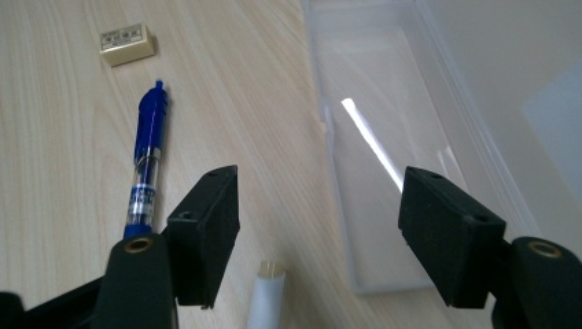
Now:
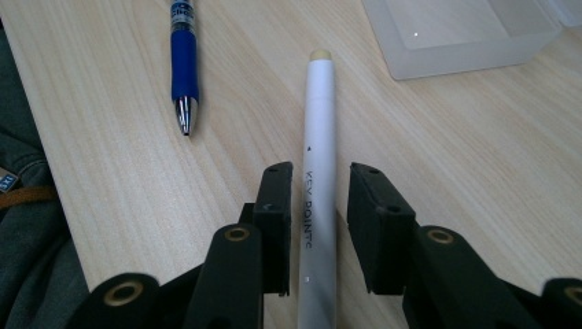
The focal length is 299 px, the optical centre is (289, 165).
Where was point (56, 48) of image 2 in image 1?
[22, 223]
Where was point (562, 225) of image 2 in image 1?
out of view
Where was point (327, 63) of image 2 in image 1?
[275, 282]
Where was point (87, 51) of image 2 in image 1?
[49, 228]
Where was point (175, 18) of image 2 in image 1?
[133, 207]
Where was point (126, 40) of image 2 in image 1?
[89, 216]
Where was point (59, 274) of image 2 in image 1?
out of view
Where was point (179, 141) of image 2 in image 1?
out of view
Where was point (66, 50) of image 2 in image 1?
[31, 225]
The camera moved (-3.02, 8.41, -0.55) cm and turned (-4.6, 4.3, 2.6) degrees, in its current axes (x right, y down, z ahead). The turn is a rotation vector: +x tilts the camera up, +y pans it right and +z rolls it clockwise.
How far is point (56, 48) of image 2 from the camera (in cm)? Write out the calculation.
Same point in image 1: (22, 223)
Lens distortion: small
Corrected for the turn = (22, 223) rotated by (4.6, -4.3, -2.6) degrees = (-14, 215)
Disparity in y = 215 − 48 = 167 px
Pixels from centre = 215 − 165 = 50 px
Depth = (focal length × move down − pixels from centre × move ahead) / disparity = (299 × 8.41 − 50 × (-0.55)) / 167 = (2514.59 − (-27.5)) / 167 = 2542.09 / 167 = 15.2 cm
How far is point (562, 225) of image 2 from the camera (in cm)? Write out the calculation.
Same point in image 1: out of view, so can't triangulate
Estimated depth ≈ 11.3 cm
